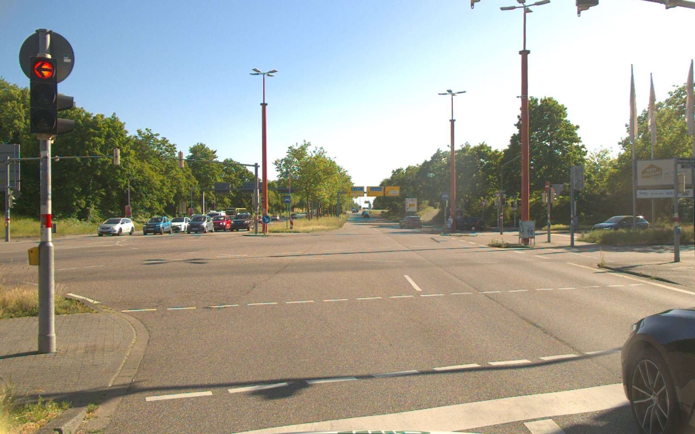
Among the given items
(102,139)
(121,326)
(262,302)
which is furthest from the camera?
(102,139)

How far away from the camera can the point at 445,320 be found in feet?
28.9

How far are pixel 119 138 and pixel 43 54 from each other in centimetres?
6297

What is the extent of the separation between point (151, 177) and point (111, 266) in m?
61.6

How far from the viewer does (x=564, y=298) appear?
37.4 ft

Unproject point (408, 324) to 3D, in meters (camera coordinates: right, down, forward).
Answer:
(0.82, 1.55, 8.56)

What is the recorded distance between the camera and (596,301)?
36.0 feet

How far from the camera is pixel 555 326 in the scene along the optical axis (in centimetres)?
849

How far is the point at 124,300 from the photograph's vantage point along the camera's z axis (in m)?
10.8

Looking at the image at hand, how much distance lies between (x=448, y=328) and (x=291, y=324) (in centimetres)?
227

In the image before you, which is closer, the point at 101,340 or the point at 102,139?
the point at 101,340

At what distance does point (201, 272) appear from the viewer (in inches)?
621

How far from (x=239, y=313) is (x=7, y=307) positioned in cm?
370

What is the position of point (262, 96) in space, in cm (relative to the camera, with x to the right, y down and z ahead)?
(-739, -913, 4797)

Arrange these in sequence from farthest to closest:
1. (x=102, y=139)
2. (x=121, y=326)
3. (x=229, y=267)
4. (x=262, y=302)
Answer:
1. (x=102, y=139)
2. (x=229, y=267)
3. (x=262, y=302)
4. (x=121, y=326)

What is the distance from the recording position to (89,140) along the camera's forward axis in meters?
67.4

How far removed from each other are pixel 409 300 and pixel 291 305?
2256 mm

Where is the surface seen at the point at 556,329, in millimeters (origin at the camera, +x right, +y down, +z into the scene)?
(2856, 1554, 8189)

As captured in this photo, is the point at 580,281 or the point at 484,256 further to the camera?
the point at 484,256

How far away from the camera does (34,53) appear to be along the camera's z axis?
22.0 feet

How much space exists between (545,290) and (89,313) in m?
8.85

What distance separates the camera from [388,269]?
1674 cm

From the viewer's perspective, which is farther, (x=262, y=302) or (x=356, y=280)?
(x=356, y=280)
